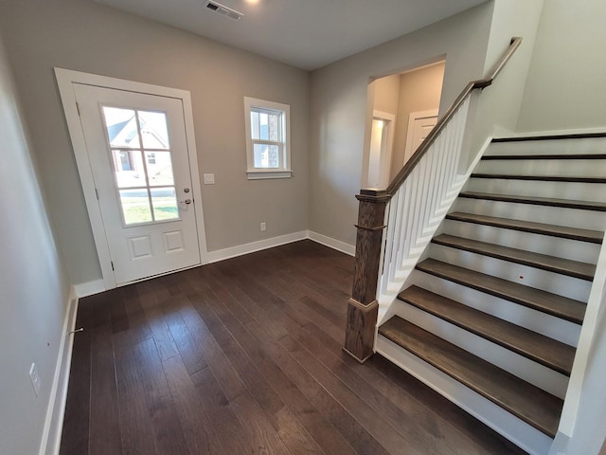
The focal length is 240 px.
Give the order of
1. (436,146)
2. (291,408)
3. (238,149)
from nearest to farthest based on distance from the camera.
(291,408), (436,146), (238,149)

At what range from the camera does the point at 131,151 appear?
2.39m

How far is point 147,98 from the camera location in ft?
7.86

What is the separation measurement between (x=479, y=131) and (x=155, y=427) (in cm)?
323

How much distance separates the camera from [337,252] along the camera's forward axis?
11.8 feet

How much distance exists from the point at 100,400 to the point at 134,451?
1.46ft

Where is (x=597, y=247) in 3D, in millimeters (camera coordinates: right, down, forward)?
(1747, 121, 1419)

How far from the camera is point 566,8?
2.42 meters

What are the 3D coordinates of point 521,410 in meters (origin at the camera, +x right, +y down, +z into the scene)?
(1.03, 0.86, 1.13)

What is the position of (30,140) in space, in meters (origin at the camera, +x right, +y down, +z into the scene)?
(-2.18, -0.69, 1.92)

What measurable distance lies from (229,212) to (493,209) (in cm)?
287

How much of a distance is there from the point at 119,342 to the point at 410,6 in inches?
141

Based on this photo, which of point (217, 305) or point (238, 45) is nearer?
point (217, 305)

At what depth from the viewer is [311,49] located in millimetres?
2875

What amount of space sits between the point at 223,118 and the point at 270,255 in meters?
1.89

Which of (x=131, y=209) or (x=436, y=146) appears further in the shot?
(x=131, y=209)

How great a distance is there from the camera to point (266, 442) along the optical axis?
1.17 meters

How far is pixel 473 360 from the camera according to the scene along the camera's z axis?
1406mm

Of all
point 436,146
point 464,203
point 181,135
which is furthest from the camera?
point 181,135

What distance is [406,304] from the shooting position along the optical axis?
1.72m

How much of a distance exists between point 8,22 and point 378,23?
9.82ft

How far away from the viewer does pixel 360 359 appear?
1.62 metres

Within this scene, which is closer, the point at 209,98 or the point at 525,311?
the point at 525,311
